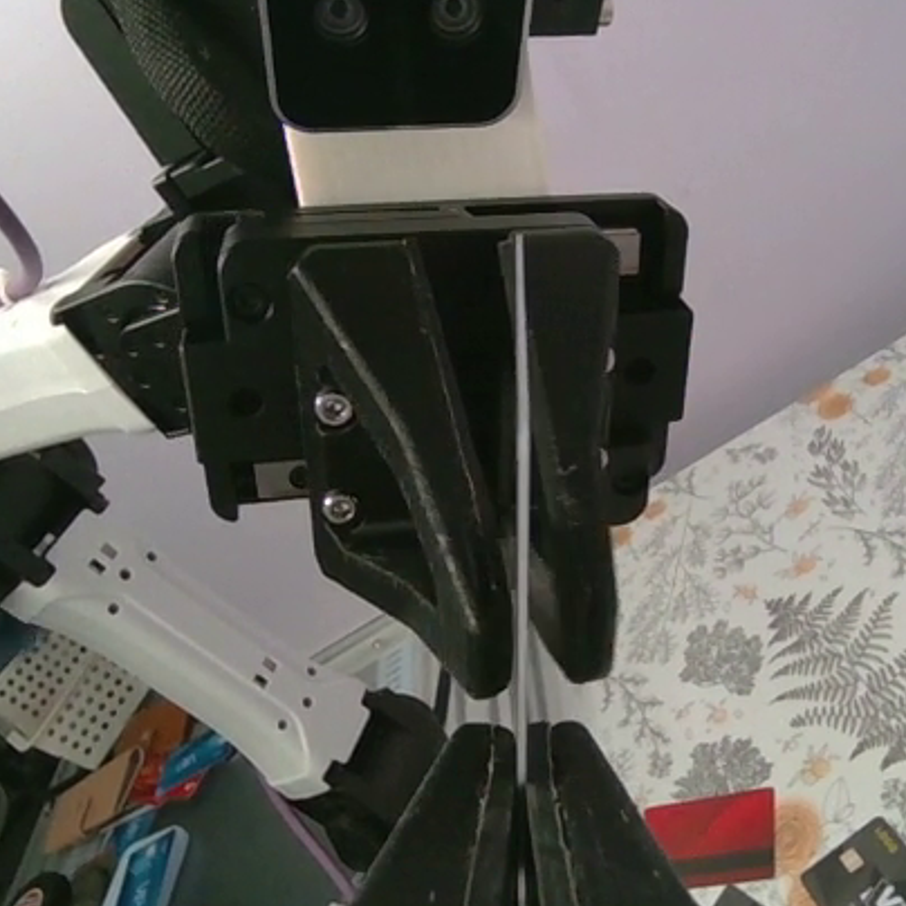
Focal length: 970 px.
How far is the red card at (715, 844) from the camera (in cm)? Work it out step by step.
True span ~ 4.7 cm
Opposite edges: (708, 800), (722, 884)
Span in pixels = sqrt((722 - 708)**2 + (884 - 800)**2) = 85 px
Distance from the camera = focal length * true span / span in pixels = 970 * 4.7 / 85 = 53.6 cm
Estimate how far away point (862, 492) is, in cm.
67.5
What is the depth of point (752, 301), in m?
0.785
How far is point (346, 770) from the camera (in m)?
0.524
